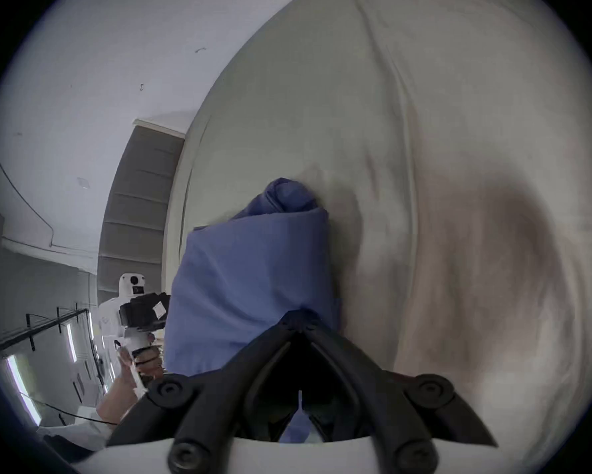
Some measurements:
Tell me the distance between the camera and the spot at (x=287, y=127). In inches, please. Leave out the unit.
6.2
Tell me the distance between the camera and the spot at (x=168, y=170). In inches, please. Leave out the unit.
34.6
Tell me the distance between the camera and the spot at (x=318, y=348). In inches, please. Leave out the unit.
2.7
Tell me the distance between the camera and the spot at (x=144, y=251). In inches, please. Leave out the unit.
28.8
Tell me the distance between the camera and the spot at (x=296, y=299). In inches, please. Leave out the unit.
4.2
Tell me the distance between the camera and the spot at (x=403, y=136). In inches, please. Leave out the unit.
3.3
